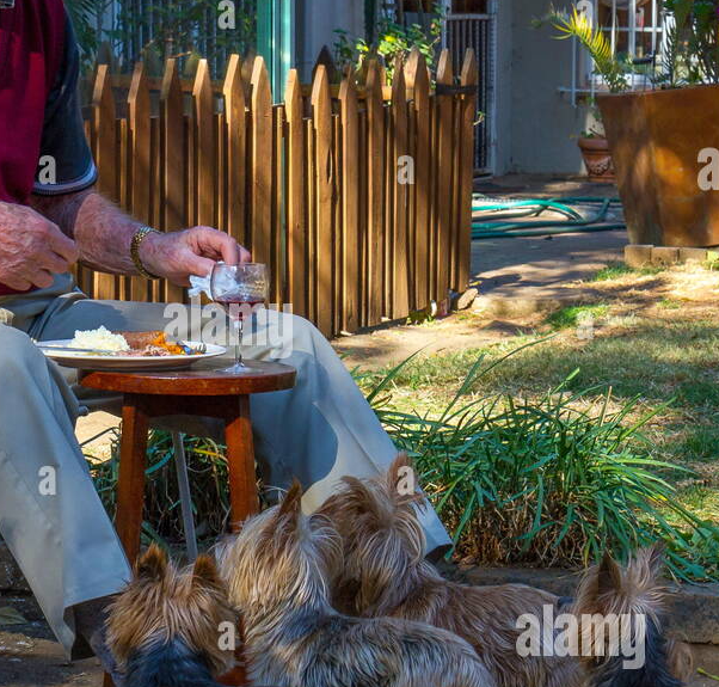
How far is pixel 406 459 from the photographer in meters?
4.15

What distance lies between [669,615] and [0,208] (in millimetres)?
1609

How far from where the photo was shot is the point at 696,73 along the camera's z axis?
1196cm

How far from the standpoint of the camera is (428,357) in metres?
8.34

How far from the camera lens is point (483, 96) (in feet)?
58.5

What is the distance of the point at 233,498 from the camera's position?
431 centimetres

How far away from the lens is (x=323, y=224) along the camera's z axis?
9.06 m

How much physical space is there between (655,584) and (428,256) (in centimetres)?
614

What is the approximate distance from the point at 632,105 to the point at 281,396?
7.33m

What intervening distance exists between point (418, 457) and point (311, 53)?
897cm

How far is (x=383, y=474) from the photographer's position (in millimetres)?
4265

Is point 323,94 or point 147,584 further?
point 323,94

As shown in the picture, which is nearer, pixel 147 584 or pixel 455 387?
pixel 147 584

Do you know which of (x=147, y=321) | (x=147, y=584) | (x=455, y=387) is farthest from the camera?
(x=455, y=387)

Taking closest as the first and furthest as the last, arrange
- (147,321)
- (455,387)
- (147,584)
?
(147,584)
(147,321)
(455,387)

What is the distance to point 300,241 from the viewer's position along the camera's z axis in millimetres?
8911

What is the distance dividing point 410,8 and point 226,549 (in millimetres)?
12457

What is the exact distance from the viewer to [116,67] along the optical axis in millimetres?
9434

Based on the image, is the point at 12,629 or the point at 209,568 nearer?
the point at 209,568

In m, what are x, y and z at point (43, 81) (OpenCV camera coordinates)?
(-0.73, -0.60, 4.65)

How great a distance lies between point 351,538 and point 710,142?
7684 millimetres

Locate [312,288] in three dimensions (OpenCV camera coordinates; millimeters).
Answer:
(-211, -245, 9090)

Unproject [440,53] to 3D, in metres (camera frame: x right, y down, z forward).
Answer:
(0.60, -2.17, 15.36)
